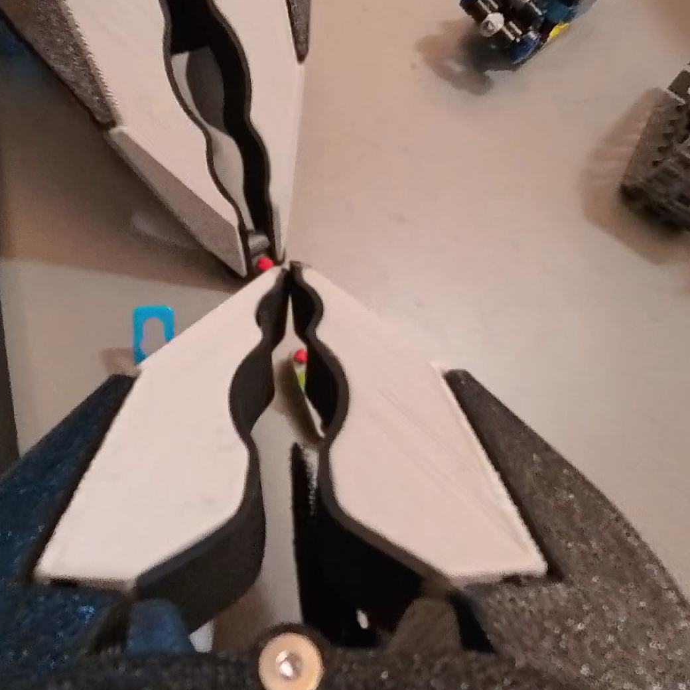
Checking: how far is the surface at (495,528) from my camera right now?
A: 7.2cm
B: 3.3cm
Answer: A
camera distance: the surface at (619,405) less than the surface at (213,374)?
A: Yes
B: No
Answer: B
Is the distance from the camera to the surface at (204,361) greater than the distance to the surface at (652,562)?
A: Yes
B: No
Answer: A
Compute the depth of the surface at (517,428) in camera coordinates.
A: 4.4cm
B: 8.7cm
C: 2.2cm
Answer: B
